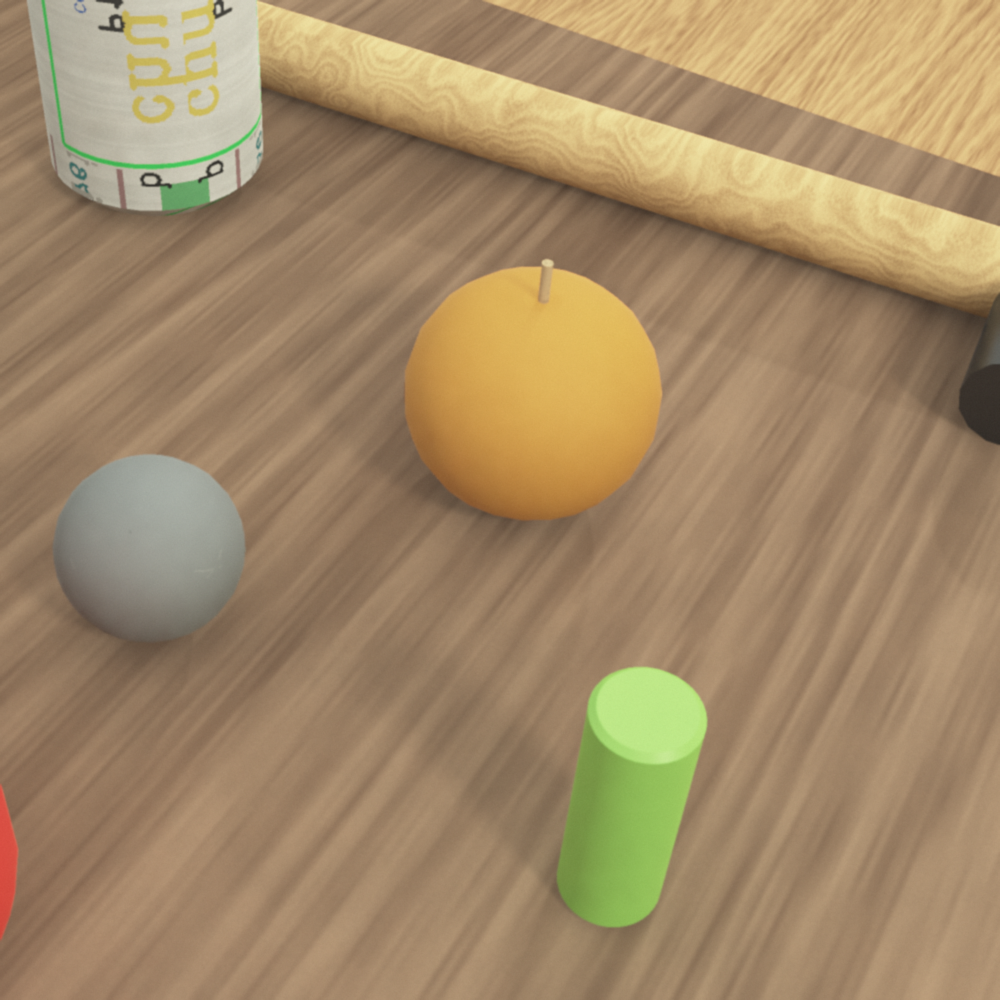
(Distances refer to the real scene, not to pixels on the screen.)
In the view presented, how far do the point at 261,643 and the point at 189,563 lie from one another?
33mm

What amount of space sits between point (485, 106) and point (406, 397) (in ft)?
0.467

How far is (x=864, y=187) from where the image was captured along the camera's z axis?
439 mm

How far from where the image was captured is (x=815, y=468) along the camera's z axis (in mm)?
392

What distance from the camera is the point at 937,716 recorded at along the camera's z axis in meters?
0.339

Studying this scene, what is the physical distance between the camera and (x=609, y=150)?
45.1cm

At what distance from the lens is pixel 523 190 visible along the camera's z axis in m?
0.469

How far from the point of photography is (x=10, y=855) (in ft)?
0.859

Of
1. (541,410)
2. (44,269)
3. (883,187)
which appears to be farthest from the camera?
(883,187)

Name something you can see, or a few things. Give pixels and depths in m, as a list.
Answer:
- cylinder [629, 794]: 0.264 m

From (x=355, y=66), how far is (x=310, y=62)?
1.5cm

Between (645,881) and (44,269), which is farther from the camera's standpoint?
(44,269)

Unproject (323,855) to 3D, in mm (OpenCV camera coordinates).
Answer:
(-34, 69, 303)

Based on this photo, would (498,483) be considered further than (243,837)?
Yes

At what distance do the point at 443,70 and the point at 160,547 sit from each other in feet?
0.703

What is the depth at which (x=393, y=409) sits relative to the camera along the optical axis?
0.396m

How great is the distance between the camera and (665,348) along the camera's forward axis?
0.421m

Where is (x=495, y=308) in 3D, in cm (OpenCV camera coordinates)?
(-0.1, -4.2, 34.1)
